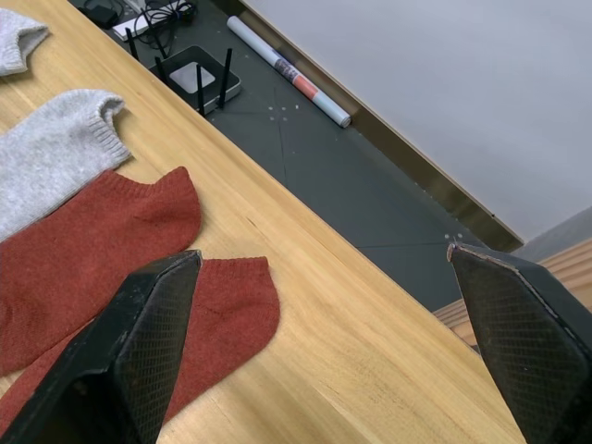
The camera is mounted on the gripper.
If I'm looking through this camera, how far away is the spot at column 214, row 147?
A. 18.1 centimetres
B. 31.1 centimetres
B
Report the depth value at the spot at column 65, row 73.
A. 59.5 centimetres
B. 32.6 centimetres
B
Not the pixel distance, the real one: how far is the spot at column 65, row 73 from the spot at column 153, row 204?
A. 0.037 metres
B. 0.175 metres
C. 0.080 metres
B
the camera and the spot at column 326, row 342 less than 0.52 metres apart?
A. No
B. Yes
B
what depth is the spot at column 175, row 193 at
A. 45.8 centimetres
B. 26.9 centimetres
B
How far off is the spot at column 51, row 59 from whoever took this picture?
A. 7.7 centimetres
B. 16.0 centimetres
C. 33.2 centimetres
C
